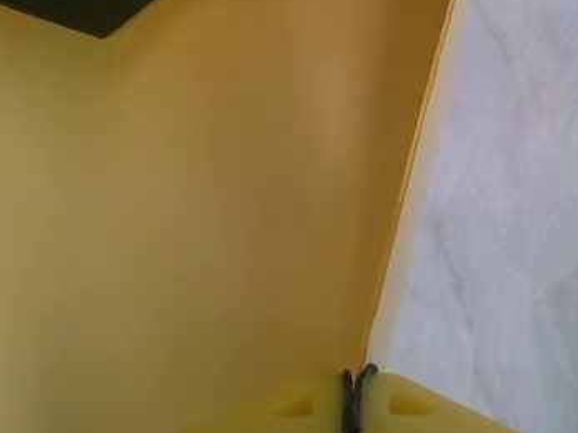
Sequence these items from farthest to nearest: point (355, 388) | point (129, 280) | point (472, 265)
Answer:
point (472, 265), point (129, 280), point (355, 388)

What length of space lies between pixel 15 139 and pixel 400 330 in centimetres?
16.4

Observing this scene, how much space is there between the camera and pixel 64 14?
100 mm

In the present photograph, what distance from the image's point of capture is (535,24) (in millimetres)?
343

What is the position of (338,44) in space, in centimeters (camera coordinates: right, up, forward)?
(1.1, 3.8, 14.2)

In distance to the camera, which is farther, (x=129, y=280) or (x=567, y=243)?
(x=567, y=243)

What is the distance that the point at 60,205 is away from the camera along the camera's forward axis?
133 millimetres

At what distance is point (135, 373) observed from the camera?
0.423ft

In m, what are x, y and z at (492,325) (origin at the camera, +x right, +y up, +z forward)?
(0.093, -0.050, 0.297)

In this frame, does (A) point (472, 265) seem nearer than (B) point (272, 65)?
No

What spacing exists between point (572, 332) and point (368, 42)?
27.2 cm

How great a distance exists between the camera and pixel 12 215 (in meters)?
0.13

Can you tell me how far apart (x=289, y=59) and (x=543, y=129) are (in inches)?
9.64

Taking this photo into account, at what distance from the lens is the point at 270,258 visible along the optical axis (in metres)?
0.13

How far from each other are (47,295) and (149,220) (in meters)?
0.02

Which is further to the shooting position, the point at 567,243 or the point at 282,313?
the point at 567,243

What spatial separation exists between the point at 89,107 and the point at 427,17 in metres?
0.08

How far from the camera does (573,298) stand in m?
0.36

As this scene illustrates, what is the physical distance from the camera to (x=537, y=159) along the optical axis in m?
0.34

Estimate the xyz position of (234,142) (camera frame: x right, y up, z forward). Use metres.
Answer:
(-0.011, 0.015, 0.136)

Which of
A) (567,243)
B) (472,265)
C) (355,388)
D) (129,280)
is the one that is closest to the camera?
(355,388)

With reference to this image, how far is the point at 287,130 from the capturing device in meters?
0.14

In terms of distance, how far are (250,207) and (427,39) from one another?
2.22 inches
